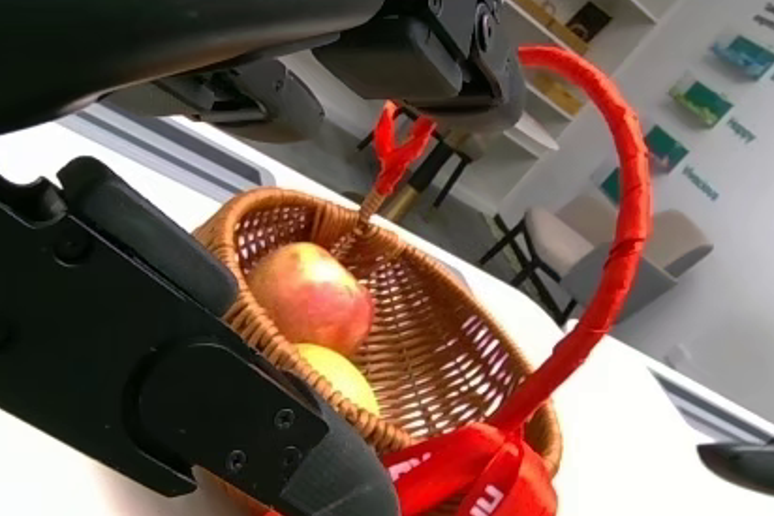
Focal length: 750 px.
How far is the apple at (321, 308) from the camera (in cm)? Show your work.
Physical span ≈ 5.7 cm
Edge pixels: (268, 256), (357, 344)
Span in pixels = √((357 - 268)² + (344 - 256)²) = 125 px
Distance = focal length · physical span / span in pixels = 750 · 5.7 / 125 = 34.2 cm
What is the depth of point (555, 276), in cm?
283.6
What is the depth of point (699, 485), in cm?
64.4
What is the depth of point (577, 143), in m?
3.984
